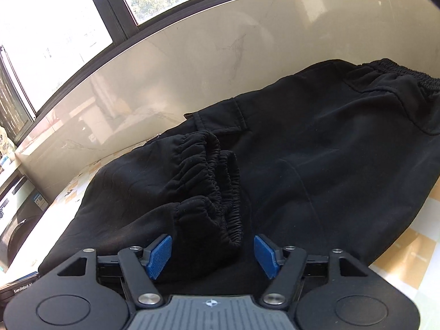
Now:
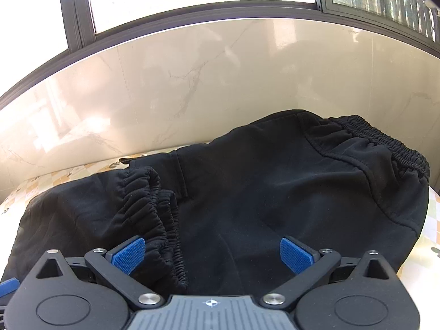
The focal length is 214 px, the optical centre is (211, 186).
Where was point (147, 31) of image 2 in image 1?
[189, 14]
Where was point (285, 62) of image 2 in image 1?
[315, 24]
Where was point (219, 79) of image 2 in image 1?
[260, 46]
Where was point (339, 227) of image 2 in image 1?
[383, 139]
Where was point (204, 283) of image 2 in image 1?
[270, 193]
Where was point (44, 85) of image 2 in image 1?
[98, 74]
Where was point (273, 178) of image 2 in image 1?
[321, 112]
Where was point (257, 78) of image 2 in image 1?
[293, 41]
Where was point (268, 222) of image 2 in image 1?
[321, 143]
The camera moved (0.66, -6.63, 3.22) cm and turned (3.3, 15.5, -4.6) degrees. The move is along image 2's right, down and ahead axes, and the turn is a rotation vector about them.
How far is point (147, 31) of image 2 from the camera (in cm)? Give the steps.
In image 1: (189, 14)
Lens distortion: too large to triangulate
Depth ≈ 37.8 cm
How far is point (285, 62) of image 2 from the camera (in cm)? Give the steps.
In image 1: (315, 24)
Lens distortion: too large to triangulate
Depth ≈ 35.7 cm
